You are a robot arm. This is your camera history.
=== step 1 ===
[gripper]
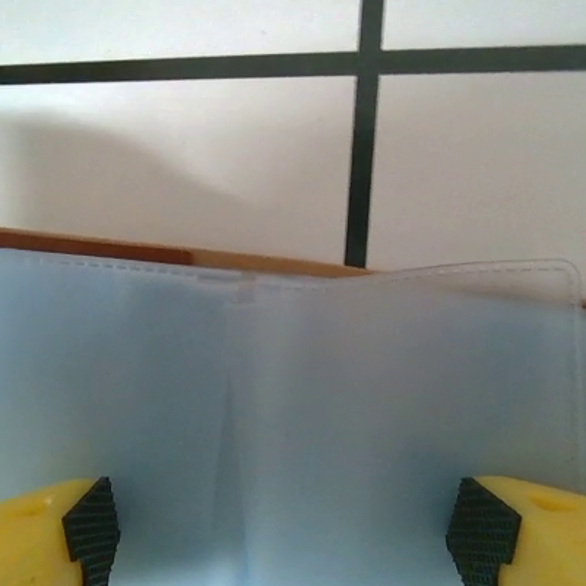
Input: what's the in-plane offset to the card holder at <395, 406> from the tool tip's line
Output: Right by 1.7 centimetres / up by 1.5 centimetres
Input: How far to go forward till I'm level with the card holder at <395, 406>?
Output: Roughly 0.6 centimetres
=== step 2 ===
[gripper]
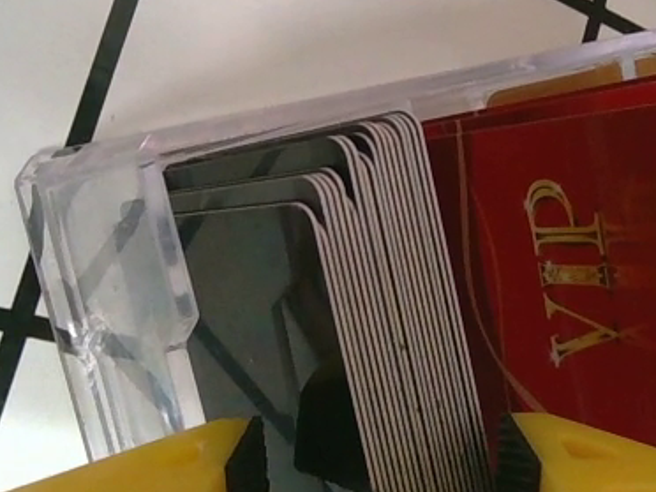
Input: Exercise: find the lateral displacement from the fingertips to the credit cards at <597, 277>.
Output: Right by 3.0 centimetres
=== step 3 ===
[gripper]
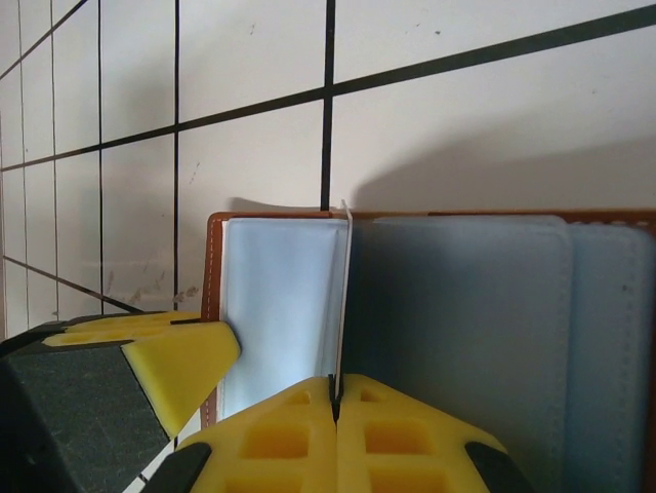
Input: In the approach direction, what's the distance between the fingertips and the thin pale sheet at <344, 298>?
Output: Roughly 3.1 centimetres
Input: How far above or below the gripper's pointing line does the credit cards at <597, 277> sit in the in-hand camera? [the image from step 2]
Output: Up by 2.0 centimetres
